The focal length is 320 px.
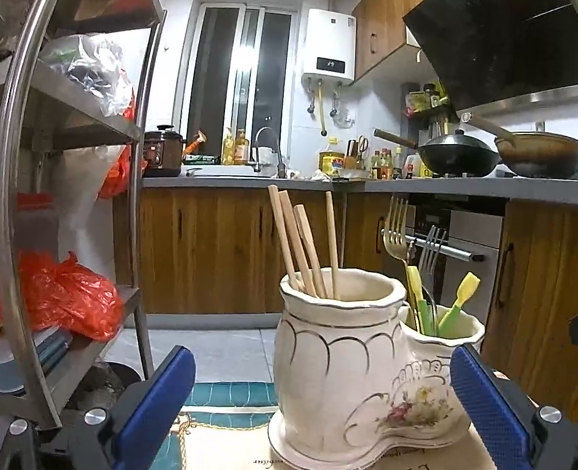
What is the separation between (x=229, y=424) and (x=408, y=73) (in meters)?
1.98

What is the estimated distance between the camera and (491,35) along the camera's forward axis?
91.2 cm

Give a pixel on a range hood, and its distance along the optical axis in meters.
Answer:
[509,27], 0.801 meters

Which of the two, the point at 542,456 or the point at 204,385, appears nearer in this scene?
the point at 542,456

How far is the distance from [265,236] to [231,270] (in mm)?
241

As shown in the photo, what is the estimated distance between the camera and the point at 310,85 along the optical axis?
2070mm

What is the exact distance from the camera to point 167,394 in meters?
0.09

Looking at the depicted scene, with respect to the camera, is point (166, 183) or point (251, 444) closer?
point (251, 444)

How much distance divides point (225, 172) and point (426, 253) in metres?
1.48

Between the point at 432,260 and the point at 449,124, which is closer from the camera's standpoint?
the point at 432,260

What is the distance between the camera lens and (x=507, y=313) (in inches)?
22.34

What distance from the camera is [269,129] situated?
2.12 metres

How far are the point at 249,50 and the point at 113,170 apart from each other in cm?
152.3

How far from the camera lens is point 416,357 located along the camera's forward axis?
201 mm

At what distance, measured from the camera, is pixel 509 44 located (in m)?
0.86

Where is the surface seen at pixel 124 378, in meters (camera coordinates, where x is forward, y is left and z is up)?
(0.806, 0.514, -0.419)

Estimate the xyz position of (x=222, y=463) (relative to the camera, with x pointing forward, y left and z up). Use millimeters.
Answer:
(204, 59, -181)

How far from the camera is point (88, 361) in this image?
44.5cm
